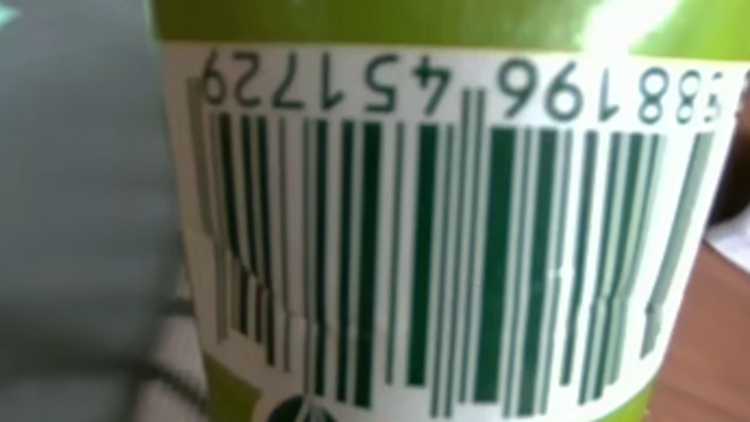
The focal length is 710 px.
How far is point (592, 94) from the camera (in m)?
0.055
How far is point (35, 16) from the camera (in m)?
0.410
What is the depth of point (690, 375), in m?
0.590
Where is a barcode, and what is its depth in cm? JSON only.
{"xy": [455, 255], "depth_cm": 5.6}
